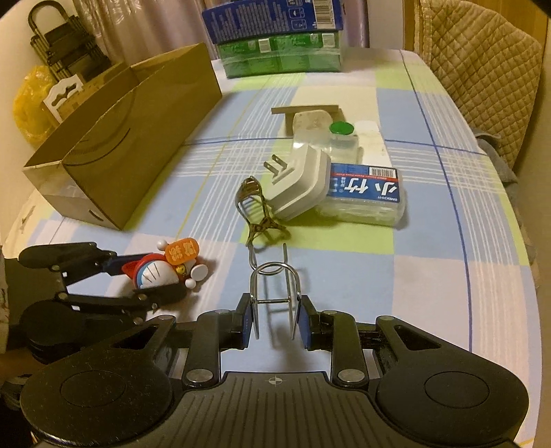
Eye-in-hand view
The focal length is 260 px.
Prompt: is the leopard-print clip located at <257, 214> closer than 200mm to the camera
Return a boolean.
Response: False

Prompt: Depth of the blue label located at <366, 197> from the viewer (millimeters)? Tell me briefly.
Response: Somewhere near 218mm.

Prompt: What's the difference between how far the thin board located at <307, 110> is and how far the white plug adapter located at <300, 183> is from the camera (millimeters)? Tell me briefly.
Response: My estimate is 98mm.

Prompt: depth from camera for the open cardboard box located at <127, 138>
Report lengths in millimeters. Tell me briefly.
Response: 282mm, roughly.

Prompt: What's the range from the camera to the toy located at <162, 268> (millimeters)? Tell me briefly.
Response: That's 203mm.

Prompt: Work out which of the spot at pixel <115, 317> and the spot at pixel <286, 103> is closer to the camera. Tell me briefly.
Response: The spot at pixel <115, 317> is closest.

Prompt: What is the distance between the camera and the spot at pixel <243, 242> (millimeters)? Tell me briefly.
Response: Depth: 252mm.

